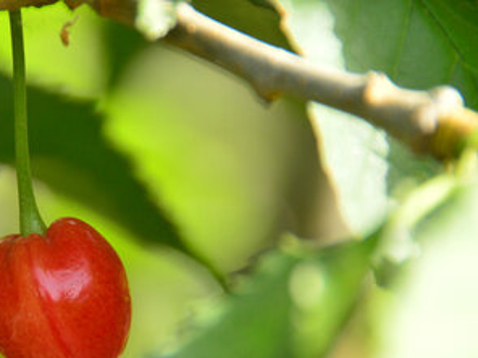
Please compute the straight-line distance between the red cherry at 55,302 and the green stem at 21,136. Use a full sentence.
The Euclidean distance from the red cherry at 55,302 to the green stem at 21,136 measures 2.1 centimeters.
Guess the length of the green stem at 21,136. Use a full sentence.
The longest side of the green stem at 21,136 is approximately 2.9 centimeters.
Distance of the red cherry from the lens? Use a full sentence.
The red cherry sits 25.0 centimeters from the camera.
